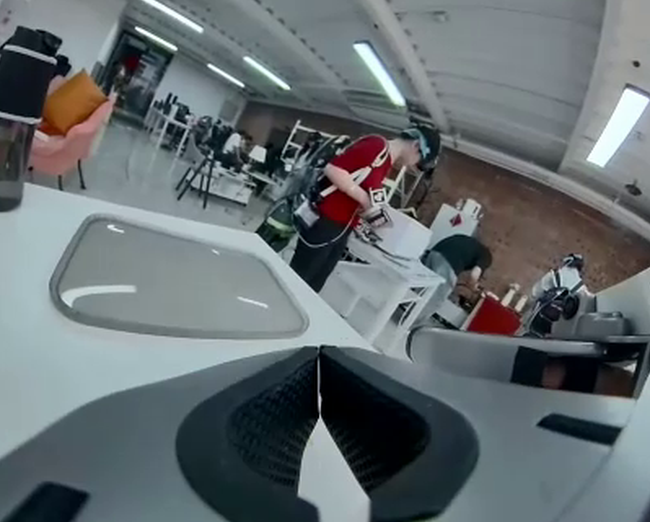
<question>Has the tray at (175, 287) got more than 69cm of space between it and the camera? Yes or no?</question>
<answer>no</answer>
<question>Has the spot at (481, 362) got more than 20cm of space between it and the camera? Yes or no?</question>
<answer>no</answer>
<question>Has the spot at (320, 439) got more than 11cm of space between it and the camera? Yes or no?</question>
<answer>yes</answer>
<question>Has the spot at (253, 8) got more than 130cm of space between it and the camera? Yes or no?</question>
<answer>yes</answer>
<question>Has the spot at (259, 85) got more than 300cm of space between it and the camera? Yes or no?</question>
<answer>yes</answer>
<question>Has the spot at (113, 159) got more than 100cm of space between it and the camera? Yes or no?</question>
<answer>yes</answer>
